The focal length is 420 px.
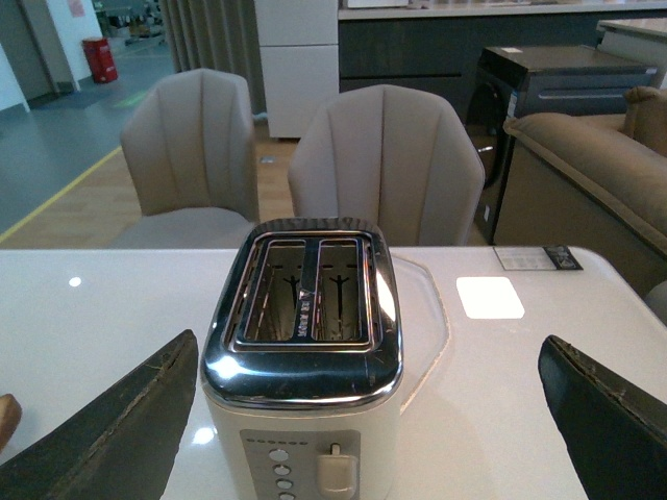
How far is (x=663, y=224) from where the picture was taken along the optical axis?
967mm

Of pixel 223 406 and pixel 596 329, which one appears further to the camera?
pixel 596 329

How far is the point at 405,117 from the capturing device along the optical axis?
1.030 metres

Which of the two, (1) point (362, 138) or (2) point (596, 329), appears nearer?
(2) point (596, 329)

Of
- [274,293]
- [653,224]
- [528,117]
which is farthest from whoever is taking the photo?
[528,117]

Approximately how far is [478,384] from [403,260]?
274 millimetres

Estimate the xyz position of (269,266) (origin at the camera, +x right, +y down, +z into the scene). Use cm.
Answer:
(-6.2, 1.1, 40.3)

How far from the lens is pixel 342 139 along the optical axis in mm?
1057

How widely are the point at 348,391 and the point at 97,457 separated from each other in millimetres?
223

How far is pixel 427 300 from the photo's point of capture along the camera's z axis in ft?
2.102

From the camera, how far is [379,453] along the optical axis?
312mm

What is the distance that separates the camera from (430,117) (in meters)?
1.021

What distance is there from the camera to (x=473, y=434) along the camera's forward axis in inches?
17.81

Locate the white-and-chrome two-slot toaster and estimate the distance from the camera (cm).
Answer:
(302, 370), 28.5 cm

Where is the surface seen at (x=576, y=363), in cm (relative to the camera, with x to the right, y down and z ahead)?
(5.1, 2.3, 8.7)

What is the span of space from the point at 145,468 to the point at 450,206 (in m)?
1.055

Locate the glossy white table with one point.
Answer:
(499, 417)

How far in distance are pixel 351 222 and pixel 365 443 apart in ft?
0.766

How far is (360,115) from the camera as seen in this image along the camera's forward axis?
1039mm
